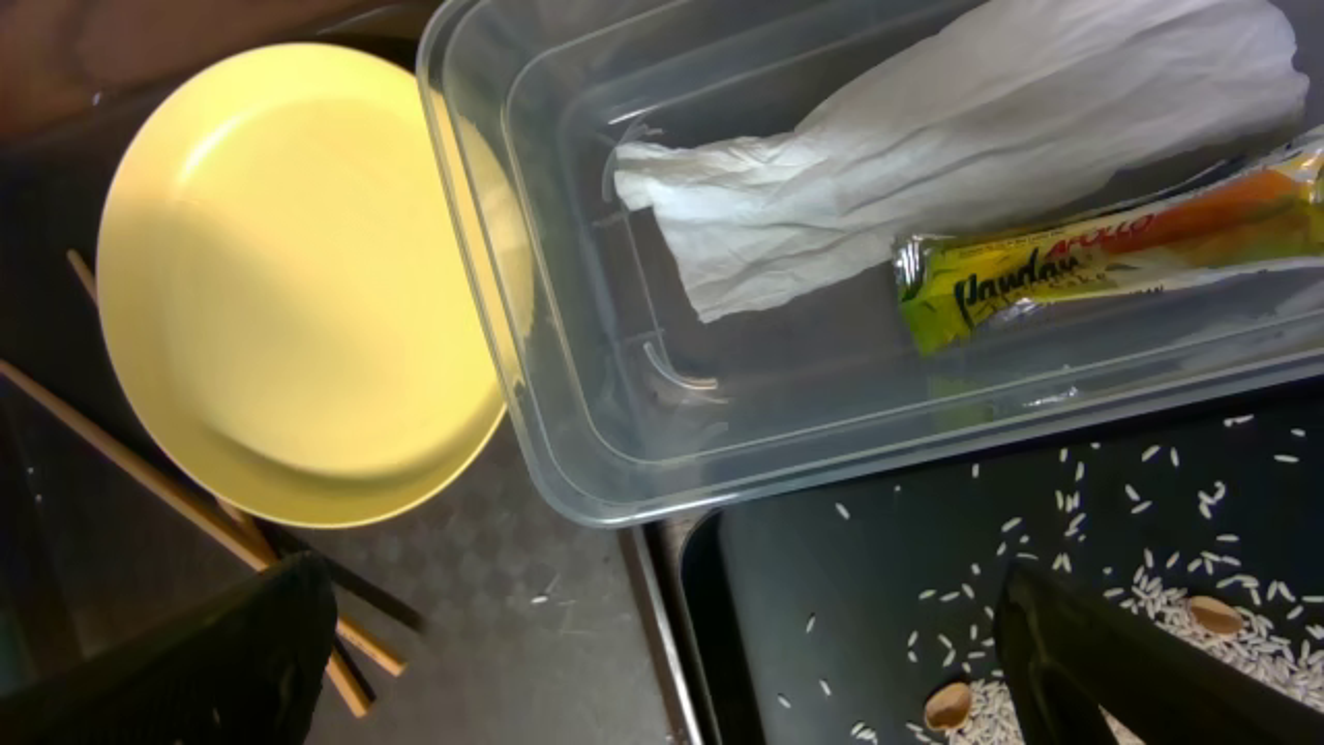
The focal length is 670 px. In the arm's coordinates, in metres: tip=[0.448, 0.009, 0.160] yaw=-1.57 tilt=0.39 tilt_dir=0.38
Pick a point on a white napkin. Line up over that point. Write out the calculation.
White napkin: pixel (1060, 90)
Spot straight below the gripper: (697, 497)
Offset right in the image ≈ 0.108 m
Offset up in the image ≈ 0.116 m
Image right, in the arm's axes = (cos(yaw), sin(yaw)) = (cos(-1.57), sin(-1.57)) = (0.001, -1.000)
Image up, in the arm's axes = (-sin(yaw), cos(yaw)) = (1.000, 0.001)
Move = offset right × image right + offset up × image up = 0.108 × (0.001, -1.000) + 0.116 × (1.000, 0.001) = (0.116, -0.108) m
Target = tip + move = (0.448, 0.009) + (0.116, -0.108) = (0.564, -0.099) m
Distance to move = √(0.116² + (-0.108)²) = 0.158 m
Lined up to begin with (within 0.02 m)? 0.158 ≥ 0.02, so no
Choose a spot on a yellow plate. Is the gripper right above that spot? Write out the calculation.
Yellow plate: pixel (301, 359)
Spot straight below the gripper: (697, 497)
Offset right in the image ≈ -0.178 m
Offset up in the image ≈ 0.026 m
Image right, in the arm's axes = (cos(yaw), sin(yaw)) = (cos(-1.57), sin(-1.57)) = (0.001, -1.000)
Image up, in the arm's axes = (-sin(yaw), cos(yaw)) = (1.000, 0.001)
Move = offset right × image right + offset up × image up = -0.178 × (0.001, -1.000) + 0.026 × (1.000, 0.001) = (0.026, 0.178) m
Target = tip + move = (0.448, 0.009) + (0.026, 0.178) = (0.474, 0.187) m
Distance to move = √(0.026² + 0.178²) = 0.180 m
Lined up (within 0.02 m)? 0.180 ≥ 0.02, so no
